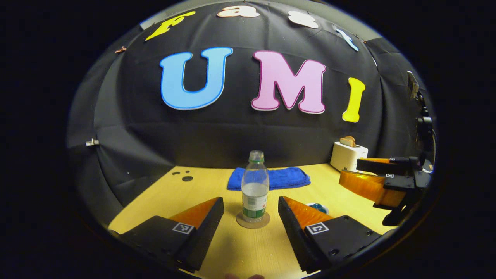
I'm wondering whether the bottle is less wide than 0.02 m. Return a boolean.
False
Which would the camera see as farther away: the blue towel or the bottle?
blue towel
